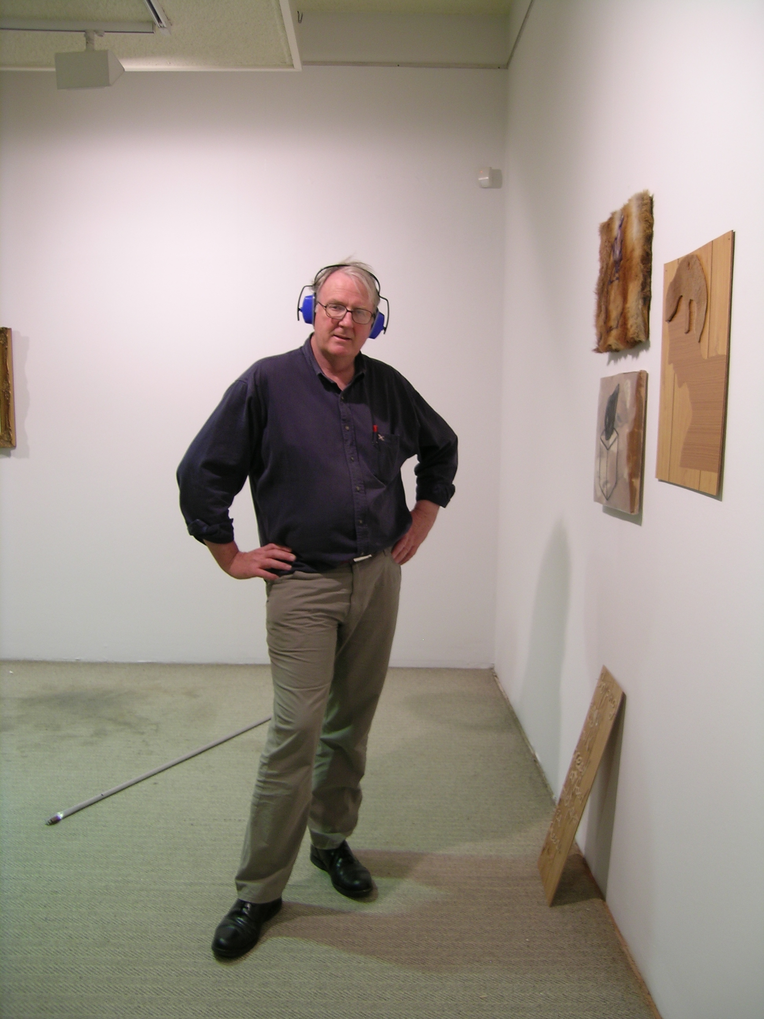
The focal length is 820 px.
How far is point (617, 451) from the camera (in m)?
2.223
